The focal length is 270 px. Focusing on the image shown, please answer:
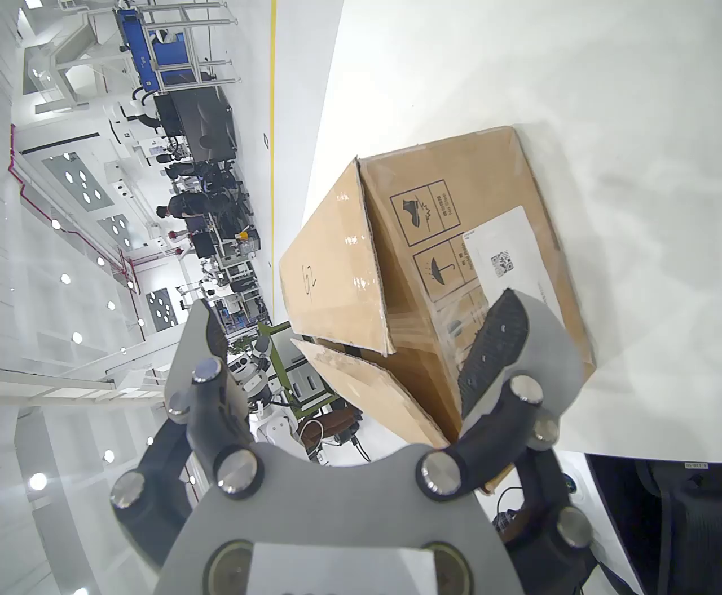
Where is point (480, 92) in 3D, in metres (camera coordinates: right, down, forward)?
(0.118, -0.180, 0.231)

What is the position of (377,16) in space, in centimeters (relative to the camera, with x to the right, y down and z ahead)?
(3.2, -31.9, 29.0)

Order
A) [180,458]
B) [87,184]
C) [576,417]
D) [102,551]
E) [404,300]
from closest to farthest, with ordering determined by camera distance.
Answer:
[180,458] < [404,300] < [576,417] < [102,551] < [87,184]

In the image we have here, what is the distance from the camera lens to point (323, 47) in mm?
1433

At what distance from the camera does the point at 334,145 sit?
0.485 m

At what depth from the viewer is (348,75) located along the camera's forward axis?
0.377m

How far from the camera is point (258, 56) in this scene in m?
2.205

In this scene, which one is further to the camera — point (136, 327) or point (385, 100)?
point (136, 327)

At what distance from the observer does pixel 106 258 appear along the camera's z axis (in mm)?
5336

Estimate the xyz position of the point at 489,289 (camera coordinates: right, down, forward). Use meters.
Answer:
(0.093, 0.000, 0.178)

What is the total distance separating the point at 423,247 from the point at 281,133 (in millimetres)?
2713

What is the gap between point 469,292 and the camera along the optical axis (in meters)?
0.171

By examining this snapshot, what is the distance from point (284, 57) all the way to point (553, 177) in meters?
2.373

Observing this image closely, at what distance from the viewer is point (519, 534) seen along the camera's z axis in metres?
0.060

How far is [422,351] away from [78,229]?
273.19 inches

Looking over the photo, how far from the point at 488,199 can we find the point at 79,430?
19.582 feet

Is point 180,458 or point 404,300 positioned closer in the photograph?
point 180,458

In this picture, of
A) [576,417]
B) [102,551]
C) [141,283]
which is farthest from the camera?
[141,283]

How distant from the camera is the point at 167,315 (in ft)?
19.290

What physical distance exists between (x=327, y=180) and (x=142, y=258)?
6890 millimetres

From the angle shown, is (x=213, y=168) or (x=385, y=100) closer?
(x=385, y=100)

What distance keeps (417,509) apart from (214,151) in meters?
4.641

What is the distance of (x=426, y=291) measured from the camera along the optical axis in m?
0.158
